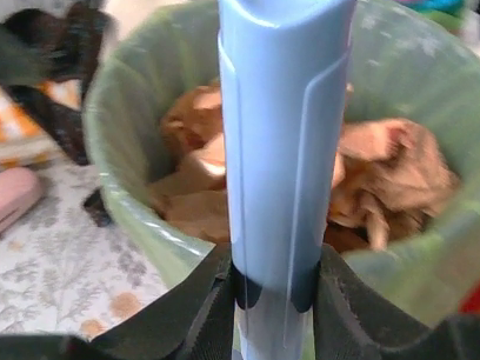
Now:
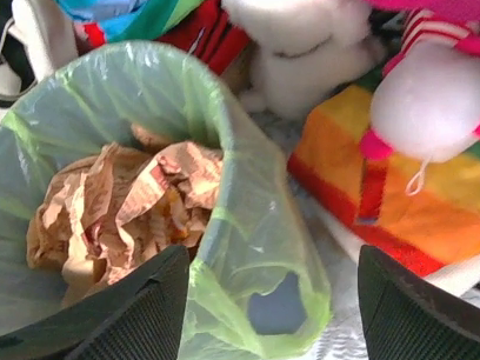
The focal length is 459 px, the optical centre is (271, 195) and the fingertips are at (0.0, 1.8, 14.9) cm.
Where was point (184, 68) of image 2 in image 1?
[461, 71]
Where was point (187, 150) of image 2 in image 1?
[425, 136]
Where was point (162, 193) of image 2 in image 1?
[382, 155]
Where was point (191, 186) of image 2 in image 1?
[392, 169]
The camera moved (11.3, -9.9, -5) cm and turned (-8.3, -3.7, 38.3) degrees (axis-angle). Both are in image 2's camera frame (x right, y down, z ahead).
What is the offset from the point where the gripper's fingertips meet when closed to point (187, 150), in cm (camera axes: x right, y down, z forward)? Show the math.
In image 1: (425, 136)
Lens distortion: small
With the camera's turn undone = (425, 136) rotated by (8.3, 3.7, -38.3) degrees = (367, -30)
Disparity in x = 367 - 187 = 180 px
Pixels from centre = 367 - 271 = 96 px
Depth = (focal length * move right - pixels from centre * move ahead) / disparity = (459 * 11.3 - 96 * (-5)) / 180 = (5186.7 - (-480)) / 180 = 5666.7 / 180 = 31.5 cm
Right of the camera = (x - centre x) * depth / focal length = (187 - 271) * 31.5 / 459 = -5.8 cm
Down from the camera = (y - centre y) * depth / focal length = (150 - 195) * 31.5 / 459 = -3.1 cm
Offset = (right, down, depth) - fingertips = (-5.8, -3.1, 31.5) - (0.0, 1.8, 14.9) = (-5.8, -4.9, 16.6) cm
If I closed now, would that point be between the fingertips? no
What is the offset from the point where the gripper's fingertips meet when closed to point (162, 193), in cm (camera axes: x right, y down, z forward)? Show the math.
In image 1: (382, 155)
Lens distortion: small
With the camera's turn undone = (382, 155) rotated by (8.3, 3.7, -38.3) degrees = (342, 17)
Disparity in x = 342 - 162 = 180 px
Pixels from centre = 342 - 271 = 71 px
Depth = (focal length * move right - pixels from centre * move ahead) / disparity = (459 * 11.3 - 71 * (-5)) / 180 = (5186.7 - (-355)) / 180 = 5541.7 / 180 = 30.8 cm
Right of the camera = (x - centre x) * depth / focal length = (162 - 271) * 30.8 / 459 = -7.3 cm
Down from the camera = (y - centre y) * depth / focal length = (193 - 195) * 30.8 / 459 = -0.1 cm
Offset = (right, down, depth) - fingertips = (-7.3, -0.1, 30.8) - (0.0, 1.8, 14.9) = (-7.3, -1.9, 15.9) cm
If I closed now, would that point be between the fingertips? no
